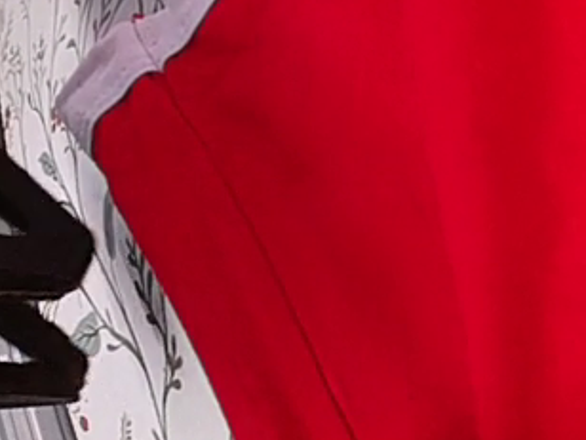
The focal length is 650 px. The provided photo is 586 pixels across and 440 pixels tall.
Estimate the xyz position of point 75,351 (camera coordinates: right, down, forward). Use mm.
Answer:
(-58, 34, 163)

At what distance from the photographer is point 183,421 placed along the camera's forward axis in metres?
0.16

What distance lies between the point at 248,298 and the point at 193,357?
4.3cm

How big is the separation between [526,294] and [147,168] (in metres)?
0.10

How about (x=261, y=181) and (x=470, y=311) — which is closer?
(x=470, y=311)

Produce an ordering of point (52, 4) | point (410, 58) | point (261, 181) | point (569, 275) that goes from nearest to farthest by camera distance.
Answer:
point (569, 275)
point (410, 58)
point (261, 181)
point (52, 4)

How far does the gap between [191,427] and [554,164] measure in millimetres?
117

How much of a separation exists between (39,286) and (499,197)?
89mm

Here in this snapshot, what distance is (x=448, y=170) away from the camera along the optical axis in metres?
0.09

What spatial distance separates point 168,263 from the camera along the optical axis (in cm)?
14.2

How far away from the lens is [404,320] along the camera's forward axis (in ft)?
0.32

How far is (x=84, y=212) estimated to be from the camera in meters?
0.22

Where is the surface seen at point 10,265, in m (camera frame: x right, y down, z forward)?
(-0.056, 0.009, 0.120)

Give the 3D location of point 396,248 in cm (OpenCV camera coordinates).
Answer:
(1.6, 0.4, 9.8)

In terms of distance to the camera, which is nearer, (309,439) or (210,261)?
(309,439)

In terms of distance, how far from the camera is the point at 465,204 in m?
0.08

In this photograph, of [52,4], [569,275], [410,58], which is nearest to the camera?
[569,275]

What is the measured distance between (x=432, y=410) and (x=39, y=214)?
89mm

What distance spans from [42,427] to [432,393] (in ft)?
0.75

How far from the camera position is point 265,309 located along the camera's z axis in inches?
4.64

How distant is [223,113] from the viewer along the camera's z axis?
0.13 m

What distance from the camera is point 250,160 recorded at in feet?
0.41

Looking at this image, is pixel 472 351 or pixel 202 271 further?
pixel 202 271
